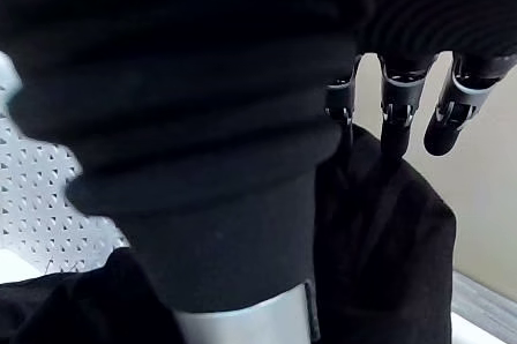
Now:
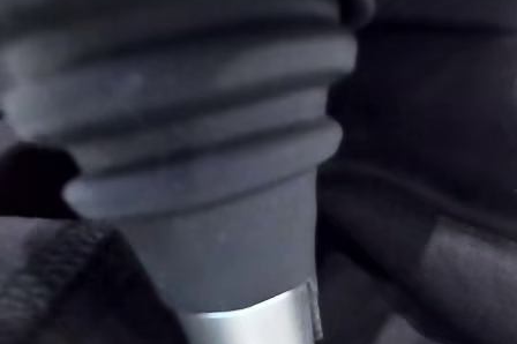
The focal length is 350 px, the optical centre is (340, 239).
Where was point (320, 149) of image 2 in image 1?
on the gripper
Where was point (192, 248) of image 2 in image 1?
moved
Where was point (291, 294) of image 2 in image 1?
moved
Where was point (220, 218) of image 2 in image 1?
moved
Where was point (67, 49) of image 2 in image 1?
on the gripper
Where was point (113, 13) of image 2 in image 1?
on the gripper
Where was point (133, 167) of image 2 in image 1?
on the gripper
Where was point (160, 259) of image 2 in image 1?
on the gripper
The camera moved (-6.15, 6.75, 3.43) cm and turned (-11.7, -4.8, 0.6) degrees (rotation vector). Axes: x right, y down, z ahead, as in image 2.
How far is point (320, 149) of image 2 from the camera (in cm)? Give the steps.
Match in image 1: it moves with the camera, so can't triangulate
Depth ≈ 7.1 cm
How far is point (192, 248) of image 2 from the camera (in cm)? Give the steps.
Match in image 1: it moved, so can't triangulate
Depth ≈ 7.0 cm
